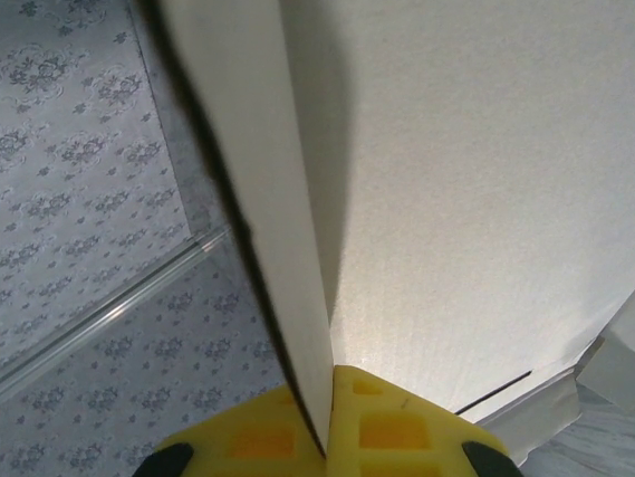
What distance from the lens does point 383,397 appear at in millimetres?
78

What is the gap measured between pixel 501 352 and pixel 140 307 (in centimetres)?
76.2

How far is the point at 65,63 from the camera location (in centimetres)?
40.9

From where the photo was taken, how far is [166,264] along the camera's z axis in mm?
834

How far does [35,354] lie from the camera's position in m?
0.73

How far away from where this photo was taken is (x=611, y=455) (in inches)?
10.08

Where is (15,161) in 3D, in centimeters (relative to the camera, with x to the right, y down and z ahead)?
(-31.4, -8.0, 44.9)

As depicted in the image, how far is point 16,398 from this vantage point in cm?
72.7

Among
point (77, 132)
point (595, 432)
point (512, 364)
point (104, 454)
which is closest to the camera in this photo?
point (512, 364)

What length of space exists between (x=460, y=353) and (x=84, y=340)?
2.562 ft

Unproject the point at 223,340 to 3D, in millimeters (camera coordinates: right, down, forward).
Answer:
(-173, 188, 811)

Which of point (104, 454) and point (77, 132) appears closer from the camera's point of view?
point (77, 132)

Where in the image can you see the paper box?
(499, 184)

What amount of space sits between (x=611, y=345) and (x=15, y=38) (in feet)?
1.56

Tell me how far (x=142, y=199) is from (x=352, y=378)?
2.068 ft

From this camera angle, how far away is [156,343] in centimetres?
79.3

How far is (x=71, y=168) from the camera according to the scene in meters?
0.51

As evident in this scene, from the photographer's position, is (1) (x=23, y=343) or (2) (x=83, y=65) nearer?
(2) (x=83, y=65)
